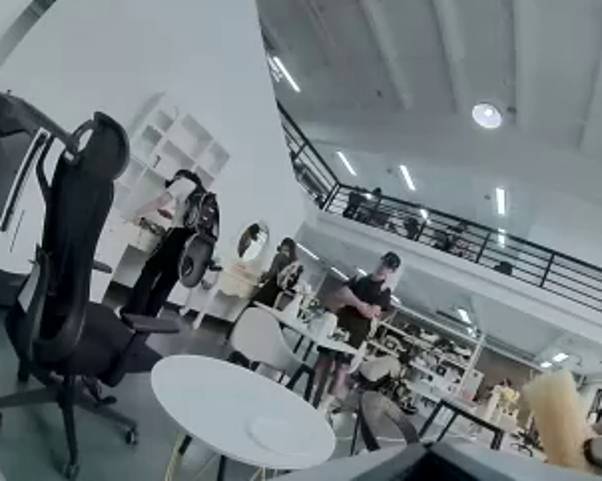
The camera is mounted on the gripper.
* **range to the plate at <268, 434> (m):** 0.58
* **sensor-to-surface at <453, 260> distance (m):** 4.40
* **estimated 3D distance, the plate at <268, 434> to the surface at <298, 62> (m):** 6.91
